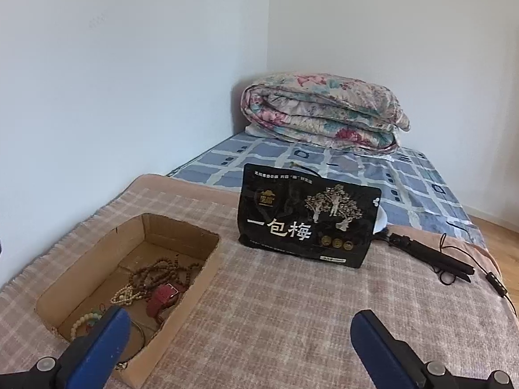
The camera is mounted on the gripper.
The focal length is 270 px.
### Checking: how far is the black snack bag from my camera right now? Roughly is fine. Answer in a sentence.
I'd estimate 0.45 m.

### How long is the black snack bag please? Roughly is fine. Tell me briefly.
Best guess, 0.24 m.

